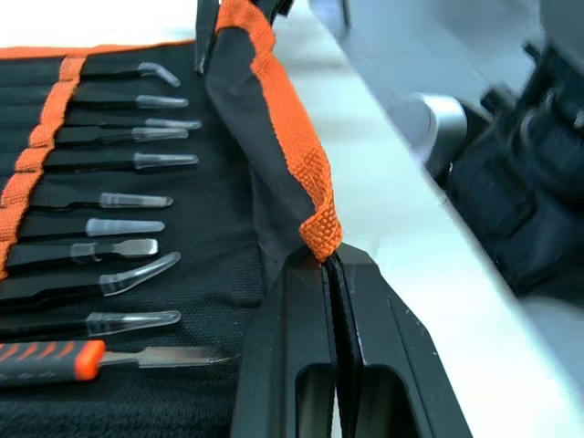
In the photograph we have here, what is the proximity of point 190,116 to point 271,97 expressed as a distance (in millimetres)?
60

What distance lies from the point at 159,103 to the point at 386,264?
0.426 feet

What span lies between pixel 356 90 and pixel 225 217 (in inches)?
4.35

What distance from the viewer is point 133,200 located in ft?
0.435

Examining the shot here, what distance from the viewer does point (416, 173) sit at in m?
0.156

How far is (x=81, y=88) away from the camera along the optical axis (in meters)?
0.176

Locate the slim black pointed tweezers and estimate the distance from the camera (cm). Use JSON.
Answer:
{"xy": [101, 202], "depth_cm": 13.1}

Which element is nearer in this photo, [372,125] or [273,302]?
[273,302]

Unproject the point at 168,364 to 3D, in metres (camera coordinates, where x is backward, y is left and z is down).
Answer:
(-0.093, 0.033, 0.039)

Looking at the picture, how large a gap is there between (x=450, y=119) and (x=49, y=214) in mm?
352

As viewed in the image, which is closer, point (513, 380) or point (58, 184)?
point (513, 380)

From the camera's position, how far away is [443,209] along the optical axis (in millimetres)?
145

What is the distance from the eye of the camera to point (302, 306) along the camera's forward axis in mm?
66

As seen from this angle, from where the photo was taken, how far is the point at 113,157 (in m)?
0.149

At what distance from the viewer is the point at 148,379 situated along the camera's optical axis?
0.092 metres

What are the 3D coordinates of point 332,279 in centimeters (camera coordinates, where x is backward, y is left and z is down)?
(-7.5, -0.8, 1.3)

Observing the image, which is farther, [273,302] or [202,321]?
[202,321]

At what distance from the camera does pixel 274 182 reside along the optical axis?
0.105 m
